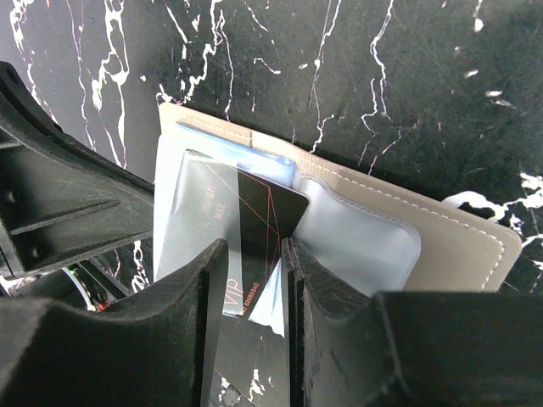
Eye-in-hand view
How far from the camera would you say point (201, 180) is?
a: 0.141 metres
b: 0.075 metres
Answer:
a: 0.141 metres
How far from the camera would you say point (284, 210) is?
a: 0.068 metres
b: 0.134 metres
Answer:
b: 0.134 metres
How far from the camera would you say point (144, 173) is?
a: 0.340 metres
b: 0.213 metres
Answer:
b: 0.213 metres
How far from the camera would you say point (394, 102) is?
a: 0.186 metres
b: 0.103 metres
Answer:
b: 0.103 metres
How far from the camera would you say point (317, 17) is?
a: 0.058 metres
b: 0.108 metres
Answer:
b: 0.108 metres
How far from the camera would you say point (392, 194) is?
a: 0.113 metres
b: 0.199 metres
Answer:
a: 0.113 metres
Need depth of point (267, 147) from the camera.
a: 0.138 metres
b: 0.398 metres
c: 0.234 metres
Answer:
a: 0.138 metres
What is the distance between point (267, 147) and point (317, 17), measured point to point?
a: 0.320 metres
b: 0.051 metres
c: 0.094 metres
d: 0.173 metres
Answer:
b: 0.051 metres
